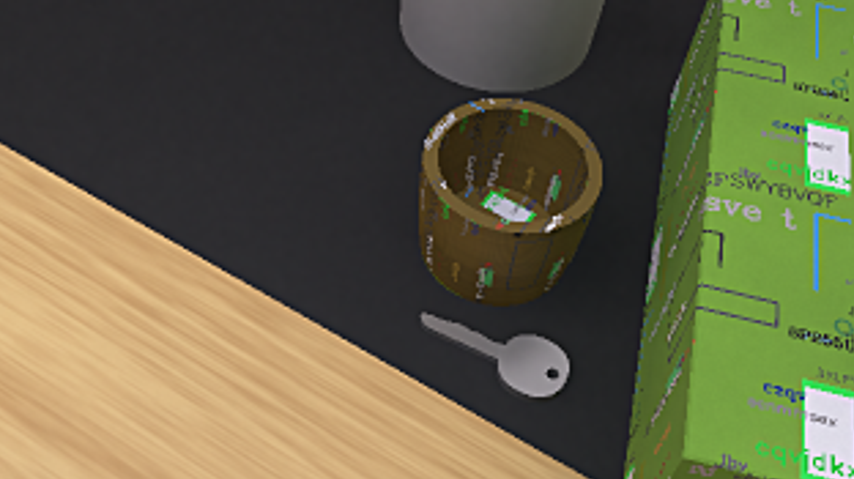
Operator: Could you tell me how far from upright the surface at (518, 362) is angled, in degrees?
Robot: 90
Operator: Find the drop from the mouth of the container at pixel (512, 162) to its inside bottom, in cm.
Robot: 4
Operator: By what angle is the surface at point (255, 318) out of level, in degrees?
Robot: 0
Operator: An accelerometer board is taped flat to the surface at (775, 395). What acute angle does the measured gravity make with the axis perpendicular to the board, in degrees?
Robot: 0
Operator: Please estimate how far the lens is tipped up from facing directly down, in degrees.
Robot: 38
